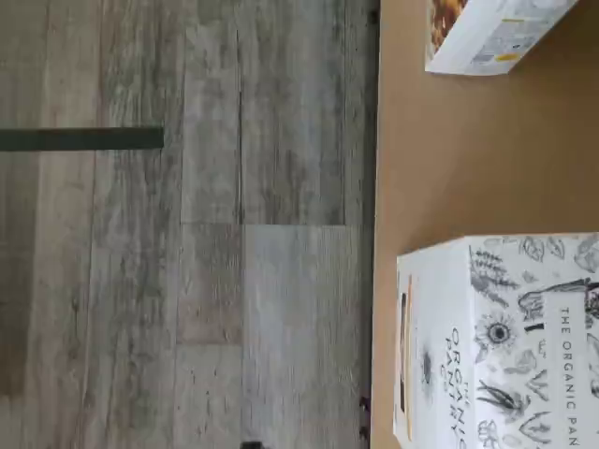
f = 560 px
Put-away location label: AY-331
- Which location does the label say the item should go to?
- The label says it should go to location AY-331.
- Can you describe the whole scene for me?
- The view looks down on a floor of greyish wood-look planks, with a dark bar reaching in from the left. On the right is a tan surface holding a white box with black botanical drawings, and part of another printed box shows at the top.
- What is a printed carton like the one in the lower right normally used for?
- It is normally used to package and store a product, such as food.
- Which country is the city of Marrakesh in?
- Morocco
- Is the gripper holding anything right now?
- Nothing that can be seen
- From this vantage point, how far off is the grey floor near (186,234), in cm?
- ~46.6 centimetres.
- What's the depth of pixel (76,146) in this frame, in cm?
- ~47.3 centimetres.
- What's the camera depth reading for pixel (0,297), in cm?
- ~46.3 centimetres.
